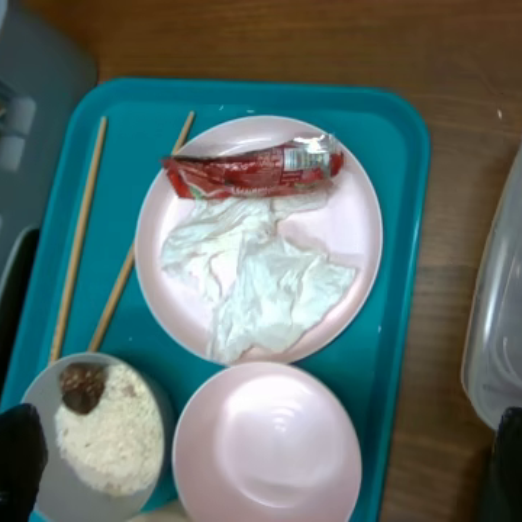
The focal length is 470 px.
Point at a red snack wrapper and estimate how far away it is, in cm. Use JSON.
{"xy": [295, 167], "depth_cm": 32.4}
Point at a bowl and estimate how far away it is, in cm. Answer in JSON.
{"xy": [266, 454], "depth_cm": 32.5}
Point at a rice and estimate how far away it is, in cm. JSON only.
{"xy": [112, 440], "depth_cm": 35.1}
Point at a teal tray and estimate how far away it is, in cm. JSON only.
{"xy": [373, 121], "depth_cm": 34.9}
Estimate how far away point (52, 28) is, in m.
0.381
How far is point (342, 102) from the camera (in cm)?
35.1
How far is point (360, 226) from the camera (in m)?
0.331
